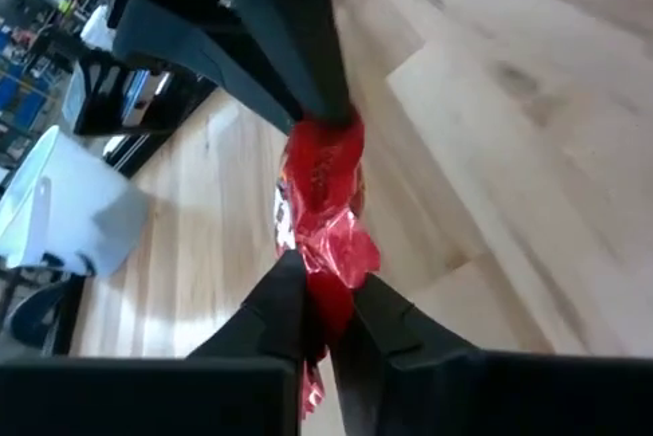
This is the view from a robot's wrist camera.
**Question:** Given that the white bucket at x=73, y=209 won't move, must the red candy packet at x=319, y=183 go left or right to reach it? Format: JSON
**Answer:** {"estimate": "left"}

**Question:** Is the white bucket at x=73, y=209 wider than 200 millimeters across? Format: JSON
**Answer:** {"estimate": false}

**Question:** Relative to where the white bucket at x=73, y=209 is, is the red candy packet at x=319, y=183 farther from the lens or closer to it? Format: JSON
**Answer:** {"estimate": "closer"}

